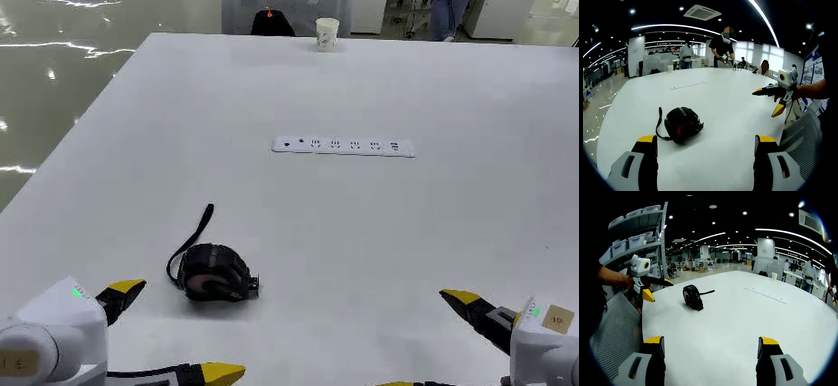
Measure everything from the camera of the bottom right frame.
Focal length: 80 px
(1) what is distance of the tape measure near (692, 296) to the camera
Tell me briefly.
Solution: Somewhere near 305 millimetres.
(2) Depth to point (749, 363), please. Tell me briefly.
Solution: The camera is 127 millimetres from point (749, 363).
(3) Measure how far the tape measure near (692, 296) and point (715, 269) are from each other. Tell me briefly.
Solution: ~4259 millimetres
